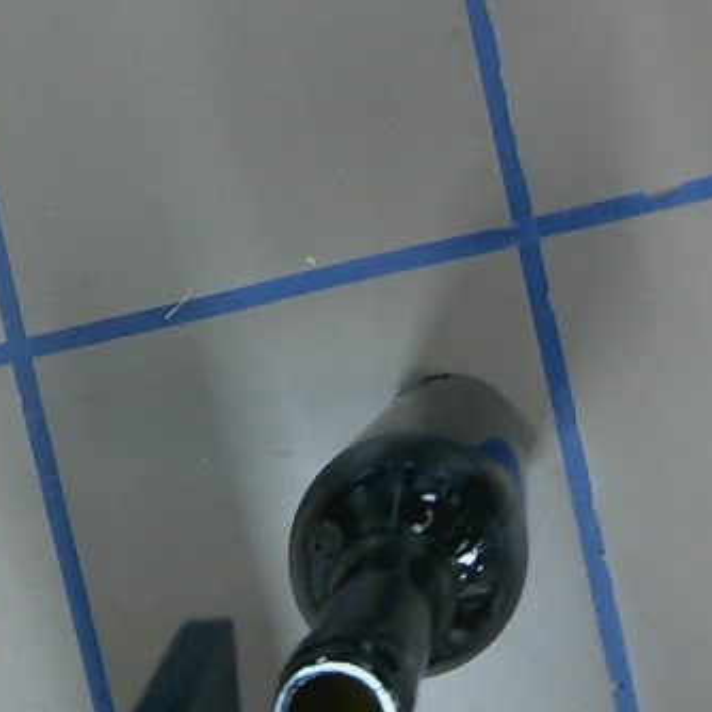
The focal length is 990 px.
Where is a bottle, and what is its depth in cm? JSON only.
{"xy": [412, 527], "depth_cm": 28.9}
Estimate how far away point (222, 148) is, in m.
0.455
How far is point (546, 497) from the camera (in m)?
0.449
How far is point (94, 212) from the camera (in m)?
0.461
